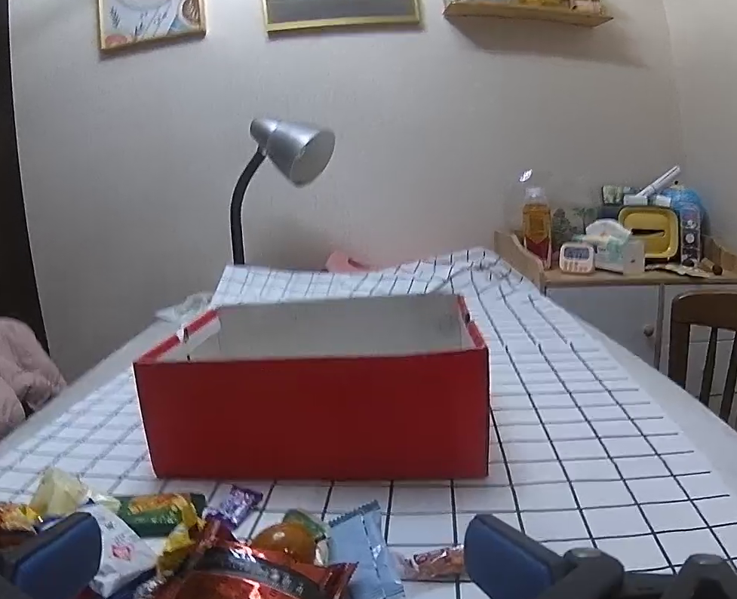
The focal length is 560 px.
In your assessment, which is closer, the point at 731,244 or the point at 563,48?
the point at 731,244

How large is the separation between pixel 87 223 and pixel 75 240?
0.060 m

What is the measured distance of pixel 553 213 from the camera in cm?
133.9

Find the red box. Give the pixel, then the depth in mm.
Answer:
[311, 402], 413 mm

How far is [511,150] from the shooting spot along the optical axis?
1.393 m

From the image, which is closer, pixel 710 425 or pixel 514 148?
pixel 710 425

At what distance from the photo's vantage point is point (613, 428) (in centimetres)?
49.2

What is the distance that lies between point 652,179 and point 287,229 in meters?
1.015

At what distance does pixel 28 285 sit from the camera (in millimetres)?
2615

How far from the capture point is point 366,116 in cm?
136.9

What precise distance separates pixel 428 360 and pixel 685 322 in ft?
2.810

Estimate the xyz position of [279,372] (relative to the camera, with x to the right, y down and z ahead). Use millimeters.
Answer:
(-65, 53, 408)

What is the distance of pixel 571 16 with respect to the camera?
1.270 metres

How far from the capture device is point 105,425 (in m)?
0.564

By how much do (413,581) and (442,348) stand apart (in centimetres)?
33.2

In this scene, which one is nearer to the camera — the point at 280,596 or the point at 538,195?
the point at 280,596

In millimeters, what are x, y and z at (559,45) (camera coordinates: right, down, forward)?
(527, -692, 1349)

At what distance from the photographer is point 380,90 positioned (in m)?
1.359
